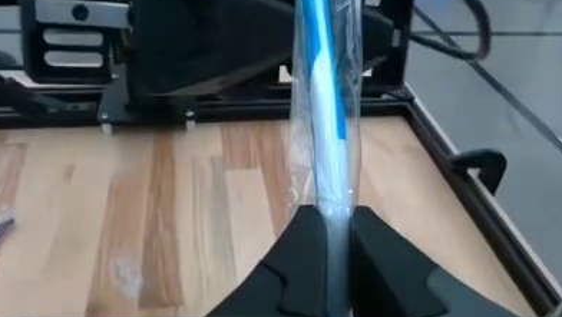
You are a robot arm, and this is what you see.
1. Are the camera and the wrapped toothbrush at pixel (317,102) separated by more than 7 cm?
yep
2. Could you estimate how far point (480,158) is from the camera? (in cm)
Point (480,158) sits about 56.1 cm away.
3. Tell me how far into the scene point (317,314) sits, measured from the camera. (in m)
The camera is 0.061 m from point (317,314).
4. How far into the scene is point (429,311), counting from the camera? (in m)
Looks like 0.060 m.
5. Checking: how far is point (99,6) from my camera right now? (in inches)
7.1 in, roughly.
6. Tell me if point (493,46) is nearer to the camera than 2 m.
nope
